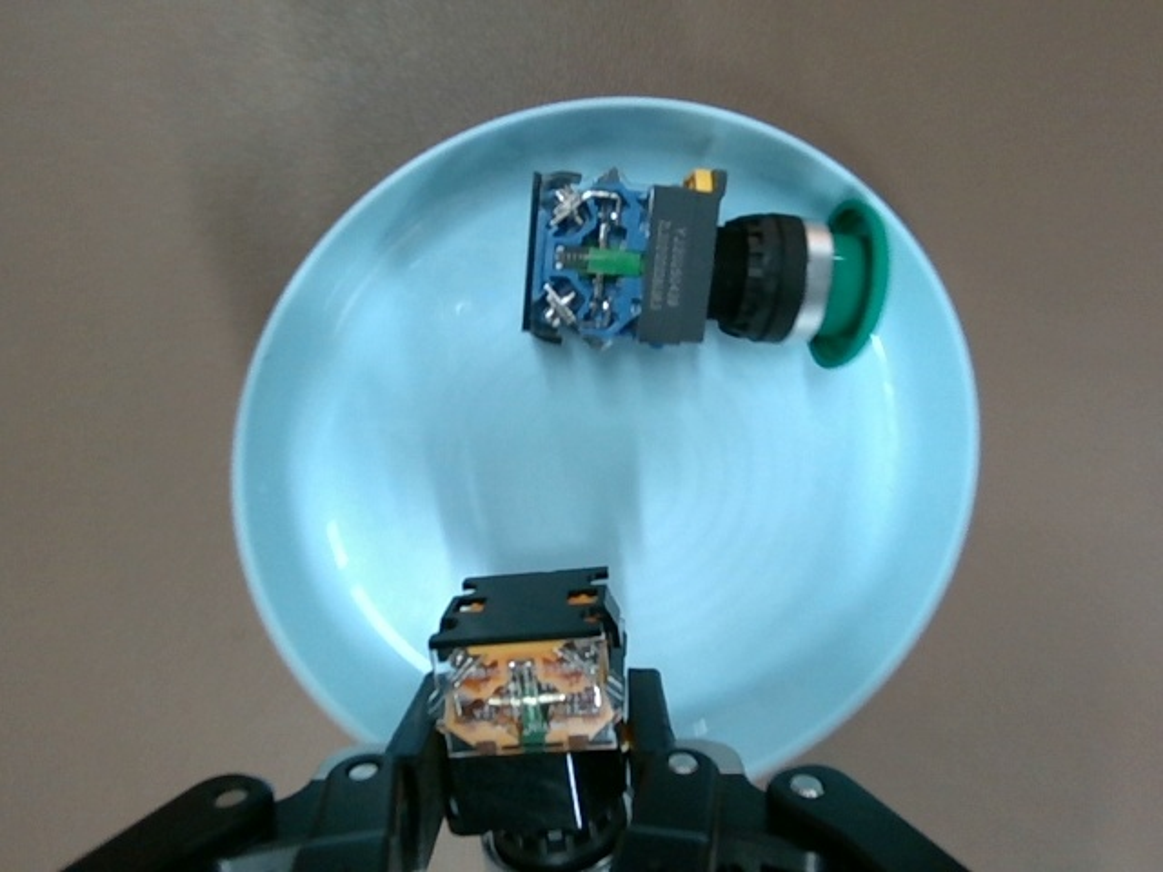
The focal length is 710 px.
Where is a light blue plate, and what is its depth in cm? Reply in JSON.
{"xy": [773, 504], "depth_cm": 19.8}
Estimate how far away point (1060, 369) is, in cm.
20.1
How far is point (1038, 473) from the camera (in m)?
0.209
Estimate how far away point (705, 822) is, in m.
0.099
